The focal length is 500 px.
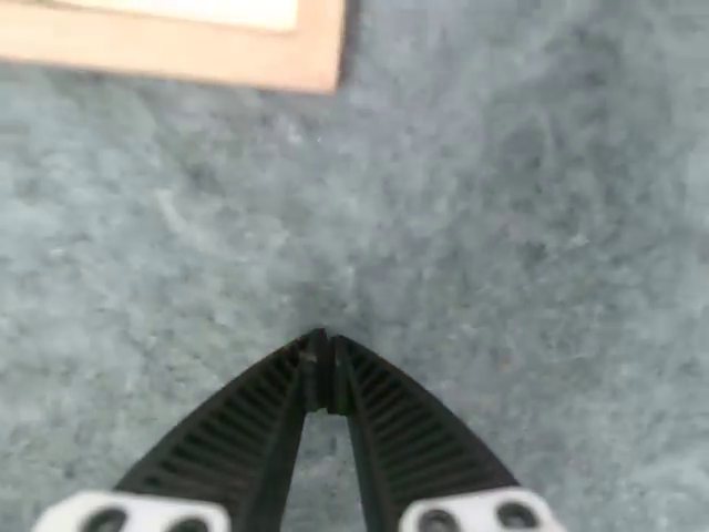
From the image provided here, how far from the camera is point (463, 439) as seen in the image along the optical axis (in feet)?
0.302

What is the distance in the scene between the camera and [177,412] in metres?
0.121

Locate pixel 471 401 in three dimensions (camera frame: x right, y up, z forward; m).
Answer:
(0.028, -0.035, 0.129)

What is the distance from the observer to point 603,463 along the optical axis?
0.138 meters

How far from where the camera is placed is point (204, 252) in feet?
0.373

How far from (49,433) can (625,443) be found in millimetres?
148

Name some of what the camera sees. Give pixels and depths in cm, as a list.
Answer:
- tray (222, 51): 9.9 cm

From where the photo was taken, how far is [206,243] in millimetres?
113

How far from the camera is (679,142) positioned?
12.1 centimetres

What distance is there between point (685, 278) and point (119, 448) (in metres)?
0.148

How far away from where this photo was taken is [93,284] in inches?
4.43

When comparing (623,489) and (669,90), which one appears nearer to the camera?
(669,90)

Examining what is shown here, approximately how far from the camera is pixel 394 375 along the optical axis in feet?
0.355

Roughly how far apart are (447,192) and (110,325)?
0.083 metres

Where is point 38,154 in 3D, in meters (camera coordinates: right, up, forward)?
(-0.069, 0.024, 0.106)

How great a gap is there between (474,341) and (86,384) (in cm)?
9.3
